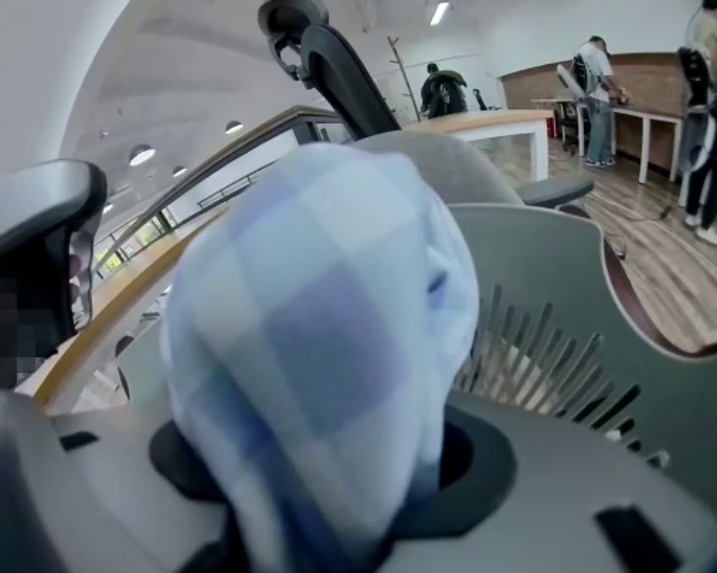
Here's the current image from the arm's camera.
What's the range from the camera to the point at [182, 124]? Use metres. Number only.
3.58
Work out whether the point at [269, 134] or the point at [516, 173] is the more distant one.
point at [516, 173]
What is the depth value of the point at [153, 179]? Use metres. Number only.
4.26
